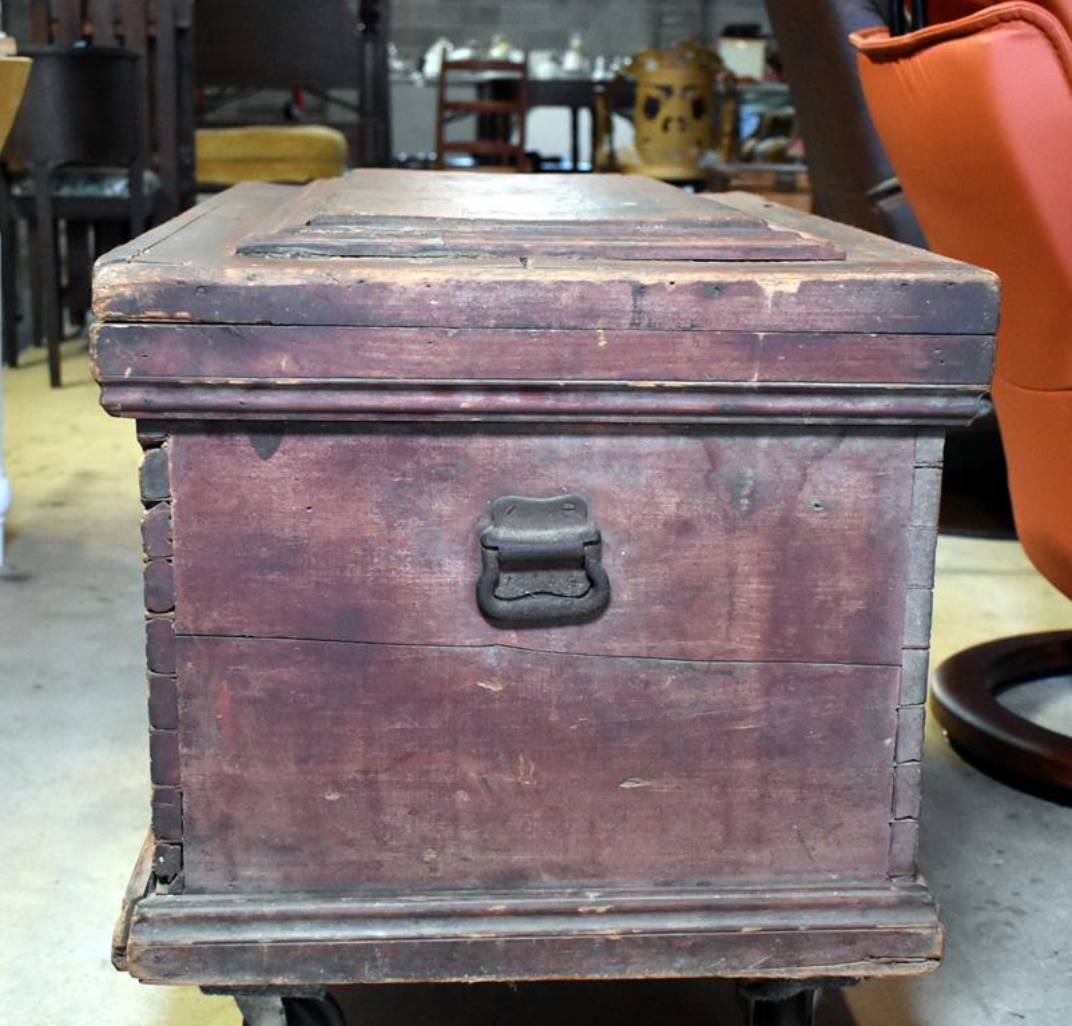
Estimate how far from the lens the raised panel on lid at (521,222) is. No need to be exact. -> Approx. 174 cm.
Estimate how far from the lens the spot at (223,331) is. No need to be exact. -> Approx. 155 cm.
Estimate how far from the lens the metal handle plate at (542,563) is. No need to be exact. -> Approx. 161 cm.
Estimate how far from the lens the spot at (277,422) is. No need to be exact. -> Approx. 160 cm.
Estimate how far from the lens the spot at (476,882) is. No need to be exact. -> Approx. 168 cm.
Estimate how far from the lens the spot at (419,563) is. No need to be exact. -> Approx. 162 cm.
